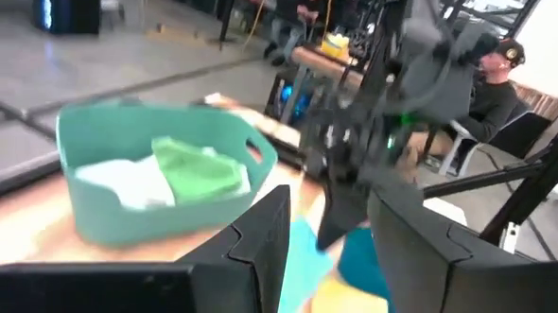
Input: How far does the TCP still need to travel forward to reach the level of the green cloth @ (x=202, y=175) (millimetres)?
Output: 320 millimetres
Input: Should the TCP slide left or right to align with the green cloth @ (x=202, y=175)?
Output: left
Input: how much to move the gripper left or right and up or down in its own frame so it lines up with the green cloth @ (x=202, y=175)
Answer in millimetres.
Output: left by 164 millimetres, then down by 144 millimetres
